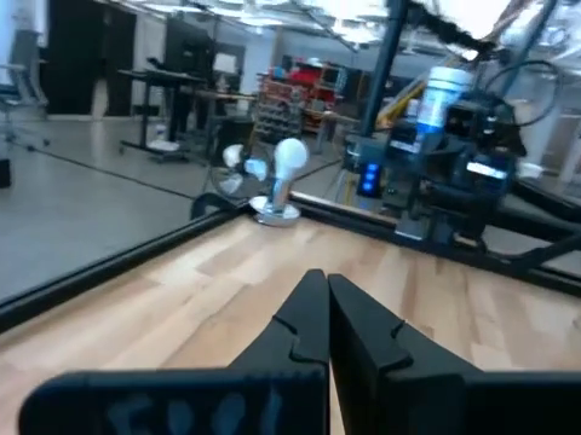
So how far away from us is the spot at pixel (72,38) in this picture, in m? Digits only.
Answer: 3.41
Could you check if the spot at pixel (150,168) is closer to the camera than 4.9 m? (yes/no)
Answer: yes
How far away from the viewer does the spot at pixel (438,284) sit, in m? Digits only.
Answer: 0.45
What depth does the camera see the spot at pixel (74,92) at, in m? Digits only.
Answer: 3.53
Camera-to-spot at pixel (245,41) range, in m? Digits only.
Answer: 3.45
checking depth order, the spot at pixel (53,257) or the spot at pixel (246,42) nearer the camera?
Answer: spot at pixel (53,257)
